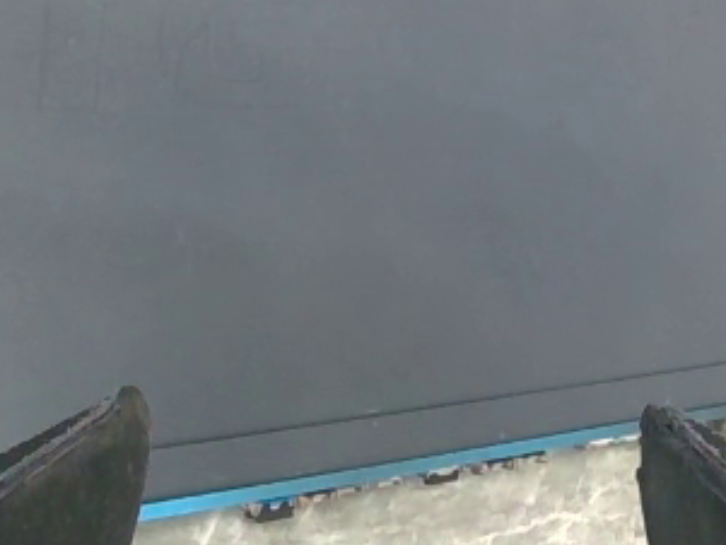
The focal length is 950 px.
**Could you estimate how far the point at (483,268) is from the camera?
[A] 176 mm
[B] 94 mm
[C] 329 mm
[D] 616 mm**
C

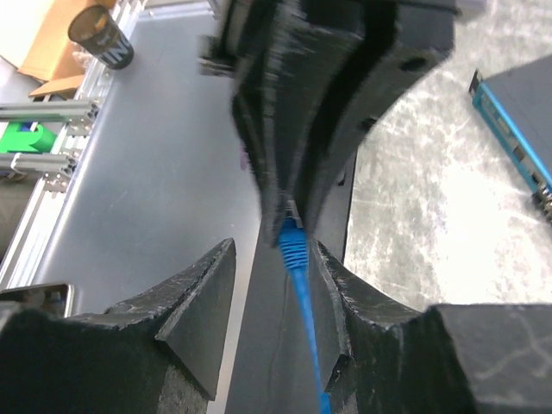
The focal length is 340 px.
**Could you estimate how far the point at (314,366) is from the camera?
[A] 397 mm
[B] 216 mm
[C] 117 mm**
A

